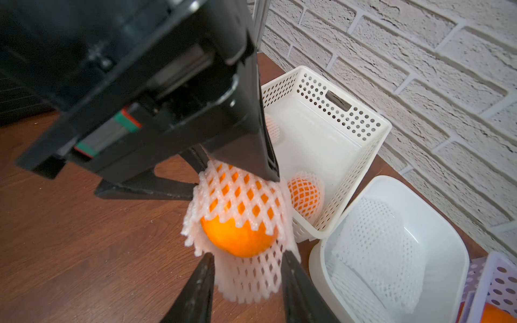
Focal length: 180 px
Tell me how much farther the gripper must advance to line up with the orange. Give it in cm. Approx. 0.7 cm.
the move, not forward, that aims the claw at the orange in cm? Left by 0.7 cm, then up by 0.9 cm.
